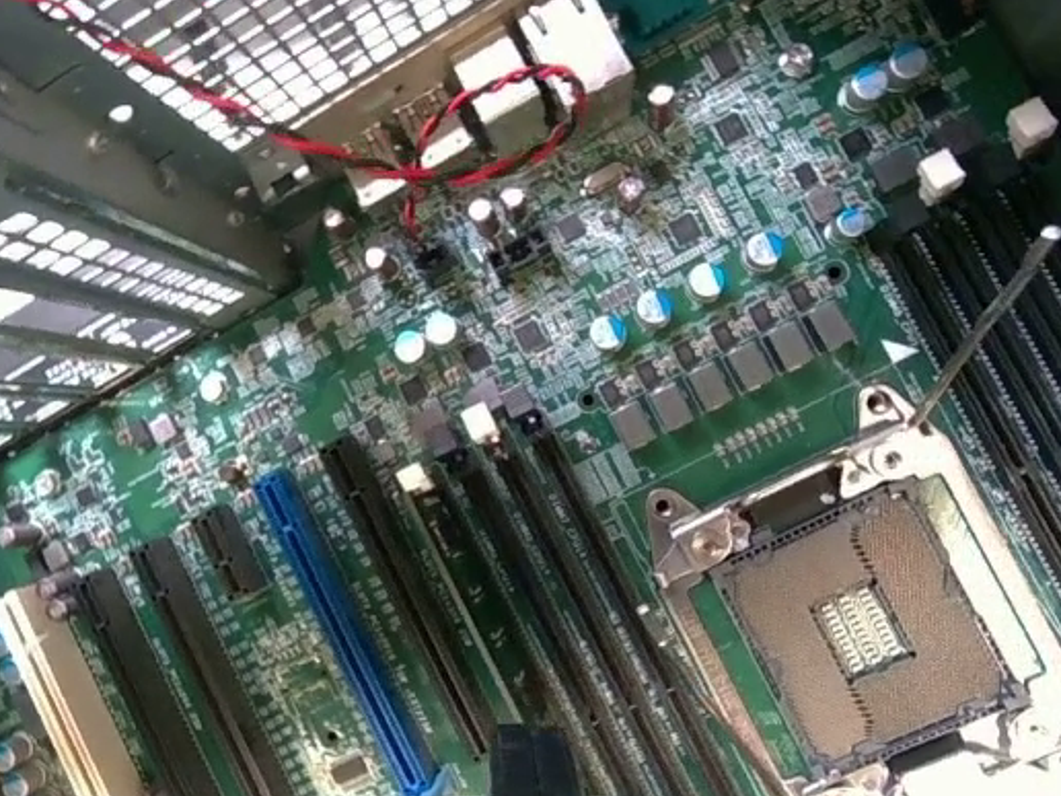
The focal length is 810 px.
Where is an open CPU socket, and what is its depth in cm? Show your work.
Position in the image: (866, 620)
Opposite edges: (721, 719), (1025, 574)
Span in the image = sqrt((1025 - 721)^2 + (719 - 574)^2) = 337 px
True span ≈ 7.9 cm
Depth = focal length * true span / span in the image = 810 * 7.9 / 337 = 19.0 cm
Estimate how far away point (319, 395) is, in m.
0.219
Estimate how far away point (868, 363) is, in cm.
19.4
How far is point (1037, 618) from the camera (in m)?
0.188
